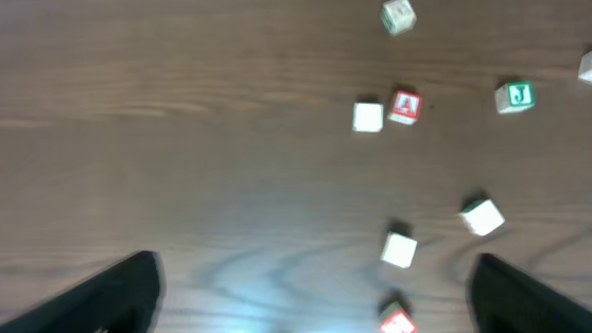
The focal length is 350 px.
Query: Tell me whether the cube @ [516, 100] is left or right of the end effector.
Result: right
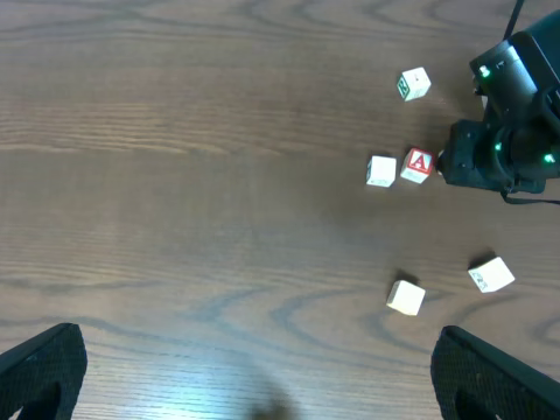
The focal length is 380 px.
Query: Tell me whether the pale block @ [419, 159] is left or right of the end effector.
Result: right
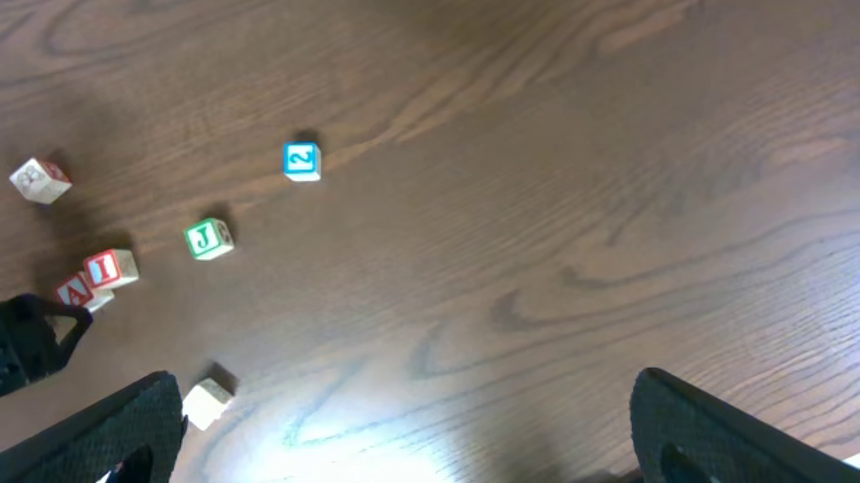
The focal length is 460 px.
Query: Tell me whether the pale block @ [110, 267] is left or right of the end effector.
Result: left
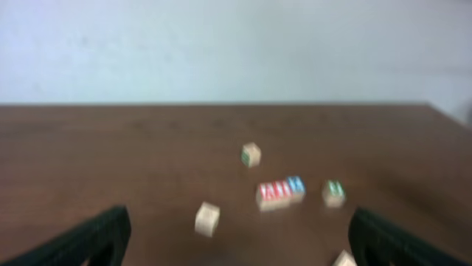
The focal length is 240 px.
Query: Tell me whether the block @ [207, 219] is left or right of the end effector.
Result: left
